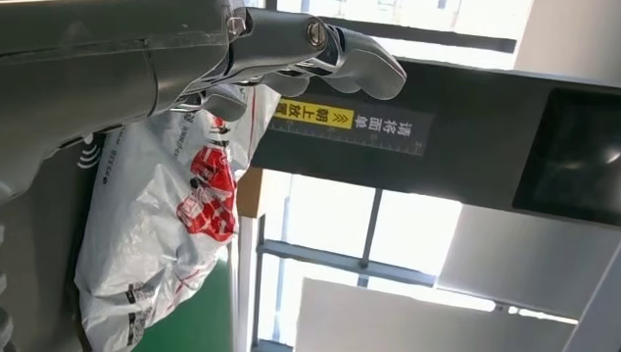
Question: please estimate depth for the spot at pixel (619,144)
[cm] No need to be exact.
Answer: It's 41cm away.

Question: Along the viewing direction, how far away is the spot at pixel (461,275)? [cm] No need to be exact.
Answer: Depth: 232cm.

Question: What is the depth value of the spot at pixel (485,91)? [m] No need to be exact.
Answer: Looks like 0.42m.

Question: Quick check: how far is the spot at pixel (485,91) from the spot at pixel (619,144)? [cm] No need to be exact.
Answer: Somewhere around 14cm.

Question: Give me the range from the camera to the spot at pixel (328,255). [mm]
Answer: Close to 2686mm.

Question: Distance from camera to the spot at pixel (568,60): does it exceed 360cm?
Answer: No

